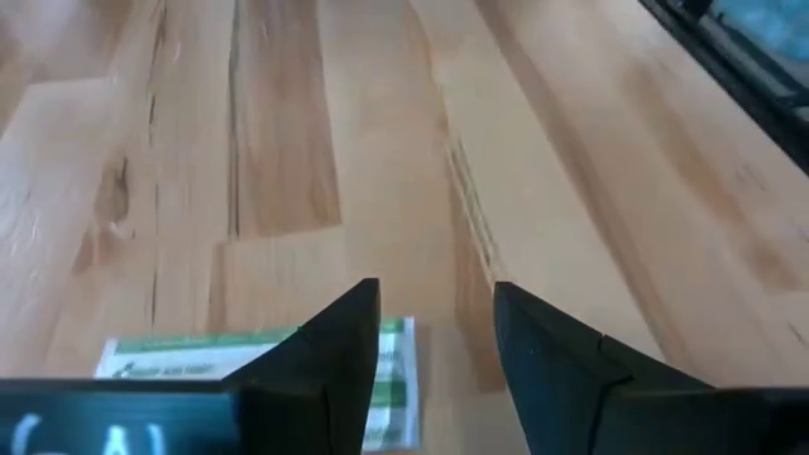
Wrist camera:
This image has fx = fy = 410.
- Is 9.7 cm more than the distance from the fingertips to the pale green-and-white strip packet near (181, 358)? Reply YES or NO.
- YES
